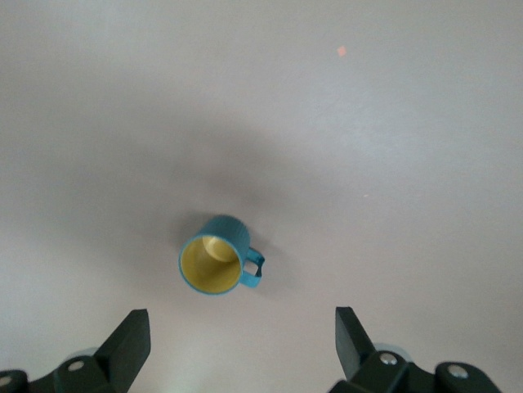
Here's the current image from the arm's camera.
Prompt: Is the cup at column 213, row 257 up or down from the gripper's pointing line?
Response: In the gripper's own frame, pointing straight at the cup at column 213, row 257 requires the gripper to move down.

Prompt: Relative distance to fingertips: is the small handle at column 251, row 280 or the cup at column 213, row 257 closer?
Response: Looking at the small handle at column 251, row 280 and the cup at column 213, row 257, the one closer to the robot's fingers is the small handle.

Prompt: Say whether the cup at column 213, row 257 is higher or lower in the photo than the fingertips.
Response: The cup at column 213, row 257 is higher in the photo.

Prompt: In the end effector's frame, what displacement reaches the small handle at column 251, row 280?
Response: Using the gripper's own axes, the move from the fingertips to the small handle at column 251, row 280 is 0.003 m to the left, 0.072 m down and 0.232 m forward.

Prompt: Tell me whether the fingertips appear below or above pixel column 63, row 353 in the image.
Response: The fingertips appear above pixel column 63, row 353 in the image.

